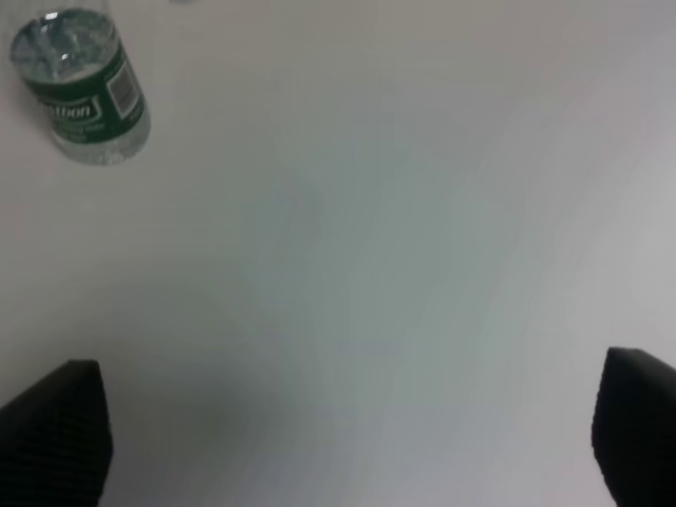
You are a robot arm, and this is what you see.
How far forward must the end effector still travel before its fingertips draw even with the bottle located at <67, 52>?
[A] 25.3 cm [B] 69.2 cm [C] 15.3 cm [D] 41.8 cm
[A] 25.3 cm
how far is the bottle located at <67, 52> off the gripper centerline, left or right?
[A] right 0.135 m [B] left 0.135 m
[B] left 0.135 m
